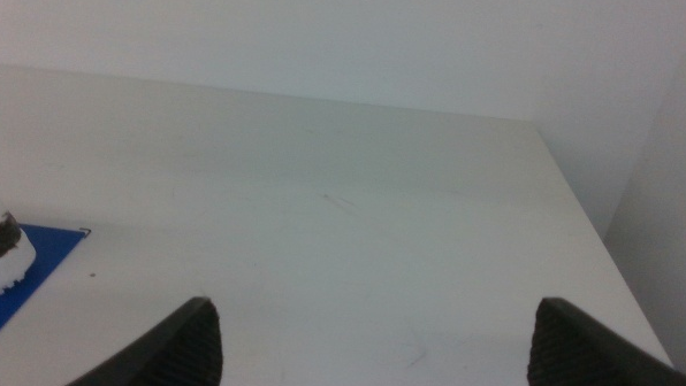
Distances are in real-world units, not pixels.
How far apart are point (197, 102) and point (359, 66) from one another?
0.194m

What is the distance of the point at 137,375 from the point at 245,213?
0.333 metres

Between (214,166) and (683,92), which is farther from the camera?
(683,92)

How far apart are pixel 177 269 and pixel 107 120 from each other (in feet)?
0.888

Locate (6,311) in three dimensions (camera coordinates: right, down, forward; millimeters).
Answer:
(-197, 70, 305)

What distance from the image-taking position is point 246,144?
0.517m

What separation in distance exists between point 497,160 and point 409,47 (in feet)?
0.564

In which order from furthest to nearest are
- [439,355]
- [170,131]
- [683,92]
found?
1. [683,92]
2. [170,131]
3. [439,355]

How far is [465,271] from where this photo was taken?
369 mm

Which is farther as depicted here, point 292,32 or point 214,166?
point 292,32

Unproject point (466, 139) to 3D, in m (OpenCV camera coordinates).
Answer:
(0.135, -0.059, 0.569)

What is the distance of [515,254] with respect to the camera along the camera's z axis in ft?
1.290

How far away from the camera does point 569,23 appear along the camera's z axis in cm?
58.0

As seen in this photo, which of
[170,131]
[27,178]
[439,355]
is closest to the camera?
[439,355]

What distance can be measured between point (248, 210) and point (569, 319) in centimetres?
33.4

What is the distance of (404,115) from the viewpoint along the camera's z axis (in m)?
0.615

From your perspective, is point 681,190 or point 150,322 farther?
point 681,190

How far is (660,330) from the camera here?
1.898ft

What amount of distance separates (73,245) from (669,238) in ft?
1.943

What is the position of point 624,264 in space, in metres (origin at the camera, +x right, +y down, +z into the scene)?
(0.358, 0.092, 0.664)

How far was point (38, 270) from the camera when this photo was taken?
33.7 centimetres

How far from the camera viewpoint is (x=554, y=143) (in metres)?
0.653

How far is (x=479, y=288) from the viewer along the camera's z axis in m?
0.354
